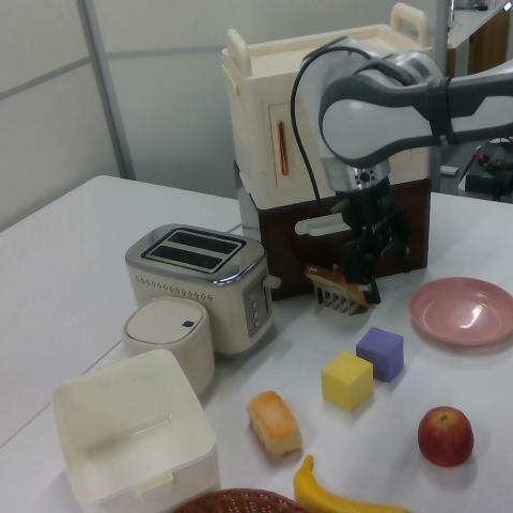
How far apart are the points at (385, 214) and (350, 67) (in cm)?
19.8
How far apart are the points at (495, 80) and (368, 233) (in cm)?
31.0
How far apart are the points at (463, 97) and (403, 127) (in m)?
0.069
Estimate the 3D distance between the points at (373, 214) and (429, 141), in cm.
20.4
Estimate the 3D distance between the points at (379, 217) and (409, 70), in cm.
20.4
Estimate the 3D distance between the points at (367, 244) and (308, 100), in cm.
20.6
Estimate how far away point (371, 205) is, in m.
0.862
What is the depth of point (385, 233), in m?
0.913
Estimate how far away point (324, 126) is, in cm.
72.0
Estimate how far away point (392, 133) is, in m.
0.685
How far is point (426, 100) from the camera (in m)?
0.654
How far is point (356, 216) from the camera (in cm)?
87.3
